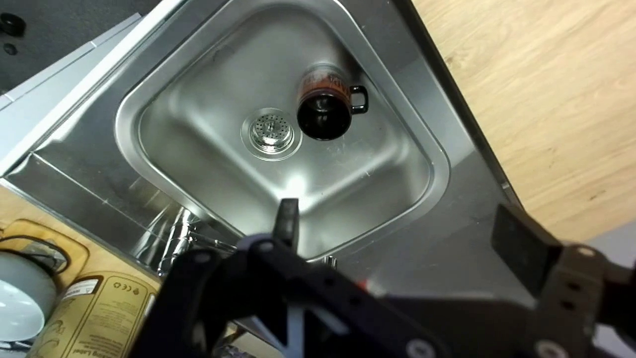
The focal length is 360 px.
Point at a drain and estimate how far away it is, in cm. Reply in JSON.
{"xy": [270, 133], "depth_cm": 71.0}
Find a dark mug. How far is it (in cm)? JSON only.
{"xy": [325, 112], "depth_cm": 57.3}
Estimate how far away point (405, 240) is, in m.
0.698
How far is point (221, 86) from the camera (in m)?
0.642
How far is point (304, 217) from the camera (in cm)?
81.4
